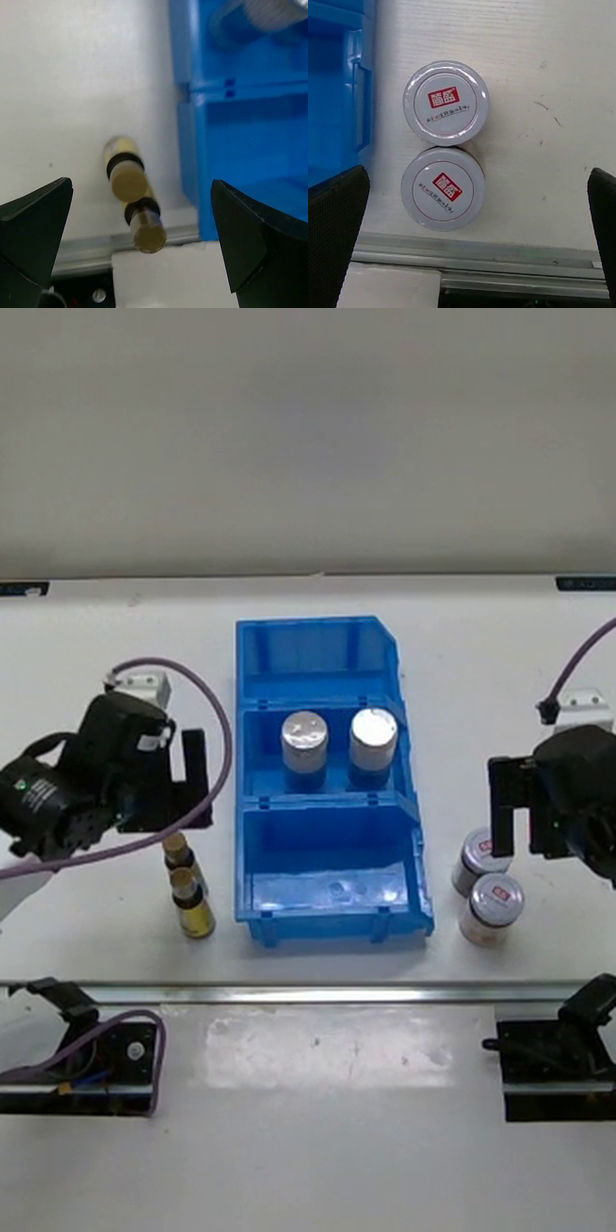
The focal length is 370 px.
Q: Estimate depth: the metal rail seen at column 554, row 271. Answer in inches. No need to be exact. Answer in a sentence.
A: The metal rail seen at column 554, row 271 has a depth from the camera of 15 inches.
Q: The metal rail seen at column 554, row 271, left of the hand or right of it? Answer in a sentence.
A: The metal rail seen at column 554, row 271 is positioned to the gripper's right.
